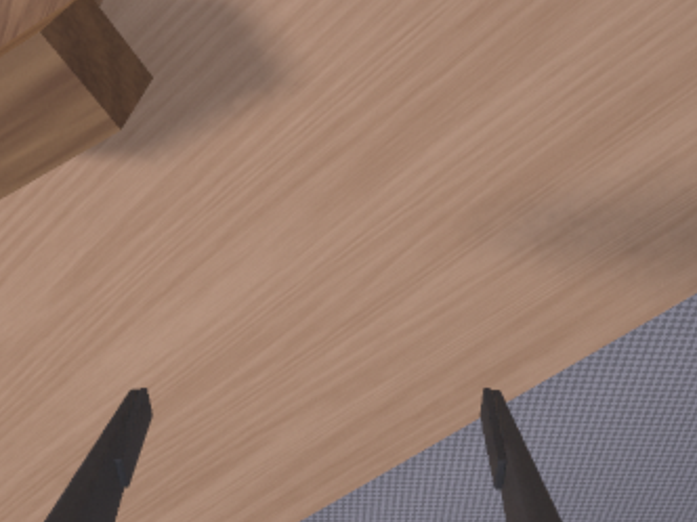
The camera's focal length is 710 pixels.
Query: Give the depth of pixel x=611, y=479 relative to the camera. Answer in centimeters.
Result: ~155.6 centimeters
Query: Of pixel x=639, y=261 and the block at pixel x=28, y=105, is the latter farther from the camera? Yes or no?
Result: No
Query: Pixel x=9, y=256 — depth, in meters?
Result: ~0.242 meters
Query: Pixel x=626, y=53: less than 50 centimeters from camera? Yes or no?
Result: Yes
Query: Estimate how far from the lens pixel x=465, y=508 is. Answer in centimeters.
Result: ~162.1 centimeters
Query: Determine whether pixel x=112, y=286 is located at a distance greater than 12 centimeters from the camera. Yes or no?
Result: Yes
